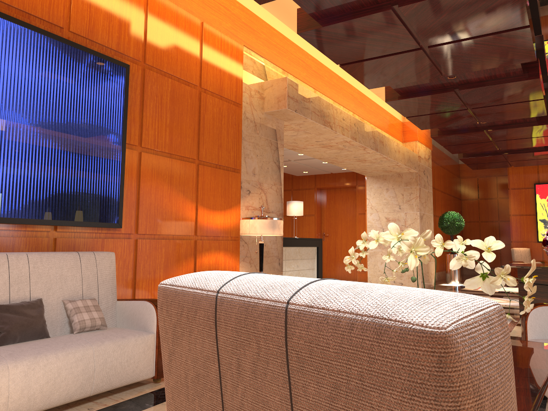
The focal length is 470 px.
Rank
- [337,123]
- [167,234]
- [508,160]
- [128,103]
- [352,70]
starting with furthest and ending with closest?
[508,160] > [337,123] > [352,70] > [167,234] > [128,103]

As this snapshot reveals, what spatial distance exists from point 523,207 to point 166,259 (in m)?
12.8

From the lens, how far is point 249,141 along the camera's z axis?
19.5ft

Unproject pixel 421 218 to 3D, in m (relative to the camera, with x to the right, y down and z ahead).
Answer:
(3.50, 0.76, 11.26)

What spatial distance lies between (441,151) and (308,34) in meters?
11.1

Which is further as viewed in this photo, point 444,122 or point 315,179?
point 315,179

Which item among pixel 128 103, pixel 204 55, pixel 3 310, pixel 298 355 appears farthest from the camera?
pixel 204 55

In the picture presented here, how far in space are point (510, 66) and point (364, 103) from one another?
11.2 feet

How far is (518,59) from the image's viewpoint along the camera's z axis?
579 cm

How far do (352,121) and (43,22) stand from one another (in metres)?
5.29

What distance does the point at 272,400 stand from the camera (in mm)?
551

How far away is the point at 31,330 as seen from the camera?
9.60 ft

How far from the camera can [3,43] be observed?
3.28 meters

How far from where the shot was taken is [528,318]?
133 inches

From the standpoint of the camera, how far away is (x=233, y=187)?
218 inches

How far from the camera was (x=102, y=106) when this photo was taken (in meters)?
3.96

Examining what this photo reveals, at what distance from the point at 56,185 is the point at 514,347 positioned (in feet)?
10.5

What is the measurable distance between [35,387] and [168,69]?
123 inches

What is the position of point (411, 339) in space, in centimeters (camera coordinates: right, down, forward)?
(12, 13, 40)

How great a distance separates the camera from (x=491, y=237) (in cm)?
194

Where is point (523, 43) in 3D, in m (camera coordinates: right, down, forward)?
(2.82, -1.61, 5.35)

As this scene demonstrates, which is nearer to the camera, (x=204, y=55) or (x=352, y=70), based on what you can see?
(x=204, y=55)

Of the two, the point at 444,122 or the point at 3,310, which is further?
the point at 444,122
